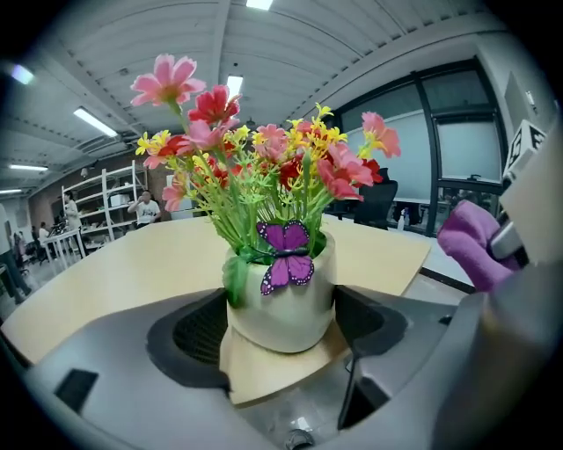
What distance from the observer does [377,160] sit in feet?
5.887

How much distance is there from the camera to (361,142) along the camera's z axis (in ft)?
6.434

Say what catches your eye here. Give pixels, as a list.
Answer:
- pot (283, 303)

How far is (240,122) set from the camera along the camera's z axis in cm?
308.5

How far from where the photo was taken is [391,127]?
1.397 metres

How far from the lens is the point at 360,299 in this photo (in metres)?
0.097

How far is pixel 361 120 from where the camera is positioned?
187.8 cm

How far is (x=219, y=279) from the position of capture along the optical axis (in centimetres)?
22.6
